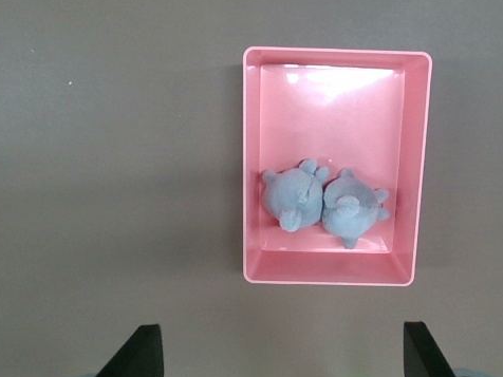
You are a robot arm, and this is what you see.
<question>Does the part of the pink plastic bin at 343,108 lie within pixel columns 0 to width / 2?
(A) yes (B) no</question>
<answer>B</answer>
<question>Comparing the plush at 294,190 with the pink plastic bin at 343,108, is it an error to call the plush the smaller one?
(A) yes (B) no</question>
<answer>B</answer>
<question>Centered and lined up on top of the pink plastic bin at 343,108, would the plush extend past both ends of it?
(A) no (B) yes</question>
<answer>A</answer>
